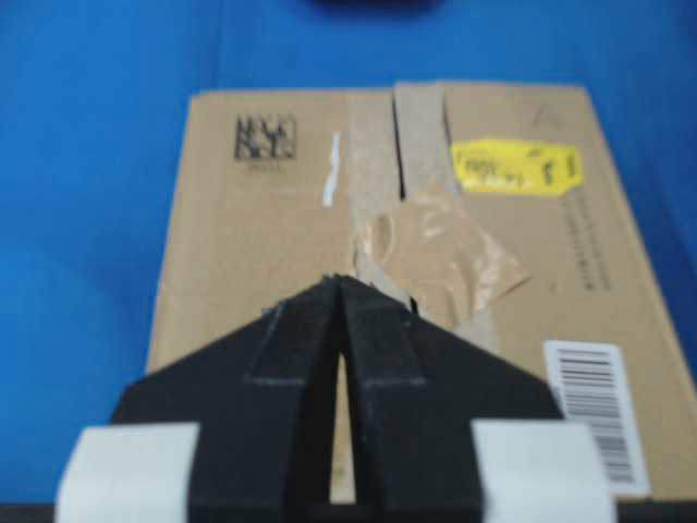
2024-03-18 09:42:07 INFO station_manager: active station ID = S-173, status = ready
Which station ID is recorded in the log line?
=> The recorded station ID is S-173.
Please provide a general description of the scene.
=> A closed brown box with printed markings, a label with a barcode and a yellow sticker rests on a blue surface. Strips of tape run along its central seam, with a crumpled brown patch across them. The dark jaws of a gripper extend into view from the bottom edge.
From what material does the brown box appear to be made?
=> The box appears to be made of cardboard.
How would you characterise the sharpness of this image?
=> Somewhat blurry and soft.
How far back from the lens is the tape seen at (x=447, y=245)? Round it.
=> 12 inches
